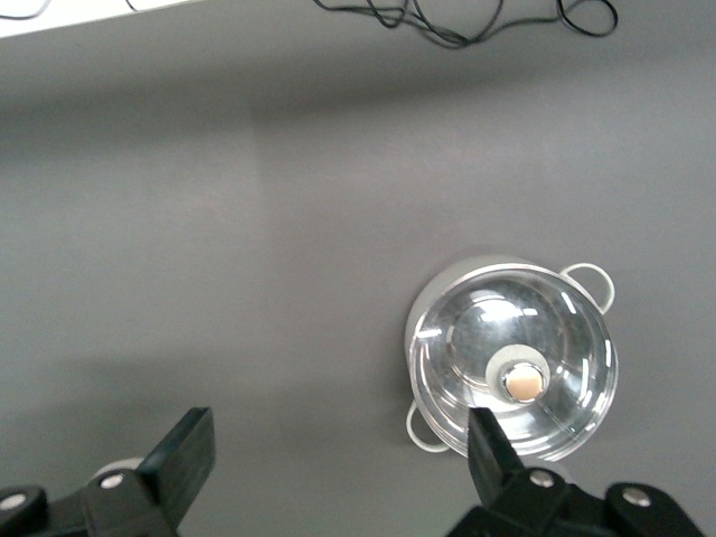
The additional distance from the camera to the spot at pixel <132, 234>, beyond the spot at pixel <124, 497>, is 57.1 centimeters.
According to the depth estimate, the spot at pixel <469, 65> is 61.4 centimeters from the camera.
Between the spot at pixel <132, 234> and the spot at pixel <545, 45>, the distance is 67.3 centimeters.
